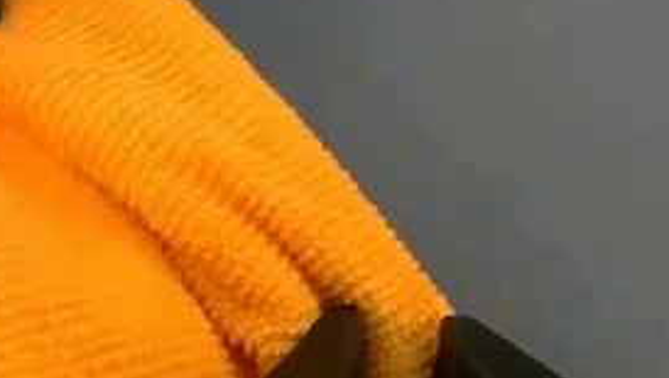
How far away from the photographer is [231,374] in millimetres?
107

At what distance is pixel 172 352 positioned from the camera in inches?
4.15

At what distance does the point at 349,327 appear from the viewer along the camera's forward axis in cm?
10.0

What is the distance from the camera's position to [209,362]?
0.350 ft

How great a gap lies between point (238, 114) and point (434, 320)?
42 millimetres

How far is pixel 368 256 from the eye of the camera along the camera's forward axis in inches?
4.27

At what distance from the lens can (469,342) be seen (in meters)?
0.095

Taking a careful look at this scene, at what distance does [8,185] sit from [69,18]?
0.087 feet

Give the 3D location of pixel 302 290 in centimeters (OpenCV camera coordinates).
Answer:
(-0.4, 1.4, 10.9)

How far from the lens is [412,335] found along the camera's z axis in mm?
104

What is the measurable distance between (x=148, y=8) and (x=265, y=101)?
2.3cm

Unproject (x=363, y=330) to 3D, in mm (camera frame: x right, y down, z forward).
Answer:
(4, 18, 102)

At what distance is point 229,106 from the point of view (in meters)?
0.119

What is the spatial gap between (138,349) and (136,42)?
0.046 meters

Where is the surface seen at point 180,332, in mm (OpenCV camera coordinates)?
(-21, 20, 107)

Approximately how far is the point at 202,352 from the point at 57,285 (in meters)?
0.021

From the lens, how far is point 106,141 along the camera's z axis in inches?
4.53
